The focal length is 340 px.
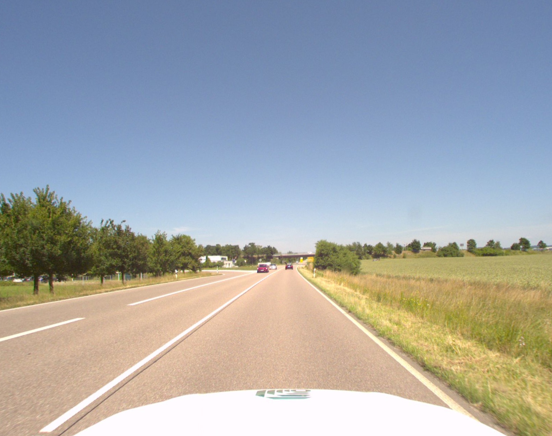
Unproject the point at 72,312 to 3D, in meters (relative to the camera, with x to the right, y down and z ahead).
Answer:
(-6.55, 3.05, 10.68)

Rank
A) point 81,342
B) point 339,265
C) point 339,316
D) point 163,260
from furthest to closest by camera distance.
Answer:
point 339,265
point 163,260
point 339,316
point 81,342

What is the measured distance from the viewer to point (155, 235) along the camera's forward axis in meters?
42.6

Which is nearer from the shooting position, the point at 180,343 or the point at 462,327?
the point at 180,343

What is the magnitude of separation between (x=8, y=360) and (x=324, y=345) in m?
5.22

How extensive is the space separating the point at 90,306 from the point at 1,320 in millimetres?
3167

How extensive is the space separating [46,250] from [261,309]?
1684cm

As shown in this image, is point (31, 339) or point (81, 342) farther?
point (31, 339)

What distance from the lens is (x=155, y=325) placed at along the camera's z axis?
822cm

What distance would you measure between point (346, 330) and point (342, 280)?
17932 millimetres

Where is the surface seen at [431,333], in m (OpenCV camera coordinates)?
(3.19, 2.35, 6.67)

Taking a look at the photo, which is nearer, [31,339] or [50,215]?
[31,339]

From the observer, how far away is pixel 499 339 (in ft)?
21.1

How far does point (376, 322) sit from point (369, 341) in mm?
1457

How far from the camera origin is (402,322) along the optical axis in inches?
303

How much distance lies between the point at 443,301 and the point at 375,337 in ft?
13.6

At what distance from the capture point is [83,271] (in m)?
23.6

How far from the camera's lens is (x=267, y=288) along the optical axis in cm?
1983

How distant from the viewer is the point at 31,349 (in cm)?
598

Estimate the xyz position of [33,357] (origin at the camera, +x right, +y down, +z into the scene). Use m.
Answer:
(-4.01, 2.29, 5.40)

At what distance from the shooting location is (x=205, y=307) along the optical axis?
11.8 metres

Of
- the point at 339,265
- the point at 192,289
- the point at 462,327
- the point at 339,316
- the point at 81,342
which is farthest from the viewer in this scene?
the point at 339,265

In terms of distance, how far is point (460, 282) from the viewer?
73.5 feet
